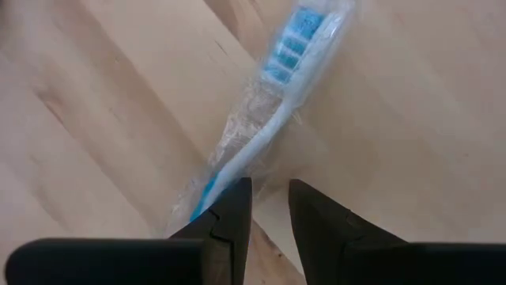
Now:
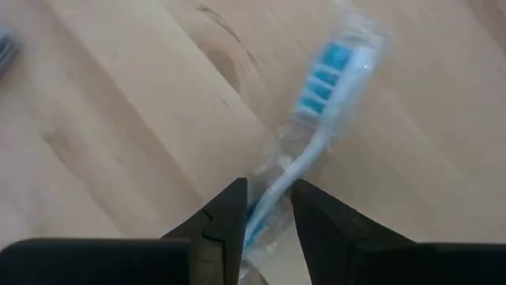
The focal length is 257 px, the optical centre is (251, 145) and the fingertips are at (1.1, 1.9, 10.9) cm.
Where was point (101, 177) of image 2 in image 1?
[98, 134]
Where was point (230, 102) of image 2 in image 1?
[227, 48]
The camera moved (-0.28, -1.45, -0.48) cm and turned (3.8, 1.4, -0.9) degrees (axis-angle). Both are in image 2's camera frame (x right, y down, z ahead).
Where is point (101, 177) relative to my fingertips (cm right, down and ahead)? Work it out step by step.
Same point in image 1: (98, 134)
Lens distortion: small
Without the rotation = (98, 134) rotated by (-3.8, -1.4, 0.9) degrees = (90, 149)
Parallax in y = 149 - 177 = -28 px
Pixels from centre = 149 - 145 = 4 px
Depth = (focal length * move down - pixels from centre * move ahead) / parallax = (257 * (-1.45) - 4 * (-0.48)) / (-28) = (-372.65 - (-1.92)) / (-28) = -370.73 / (-28) = 13.2 cm
Right of the camera = (x - centre x) * depth / focal length = (101 - 251) * 13.2 / 257 = -7.7 cm
Down from the camera = (y - centre y) * depth / focal length = (177 - 145) * 13.2 / 257 = 1.6 cm
From the fingertips = (right, down, depth) - fingertips = (-7.7, 1.6, 13.2) - (1.1, 1.9, 10.9) = (-8.8, -0.3, 2.3) cm
Between the fingers? no
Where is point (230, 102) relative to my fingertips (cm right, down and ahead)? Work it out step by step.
Same point in image 1: (227, 48)
Lens distortion: small
Without the rotation = (227, 48) rotated by (-3.8, -1.4, 0.9) degrees = (223, 66)
Parallax in y = 66 - 102 = -36 px
Pixels from centre = 66 - 145 = -79 px
Depth = (focal length * move down - pixels from centre * move ahead) / parallax = (257 * (-1.45) - (-79) * (-0.48)) / (-36) = (-372.65 - 37.92) / (-36) = -410.57 / (-36) = 11.4 cm
Right of the camera = (x - centre x) * depth / focal length = (230 - 251) * 11.4 / 257 = -0.9 cm
Down from the camera = (y - centre y) * depth / focal length = (102 - 145) * 11.4 / 257 = -1.9 cm
From the fingertips = (right, down, depth) - fingertips = (-0.9, -1.9, 11.4) - (1.1, 1.9, 10.9) = (-2.0, -3.8, 0.5) cm
Between the fingers? no
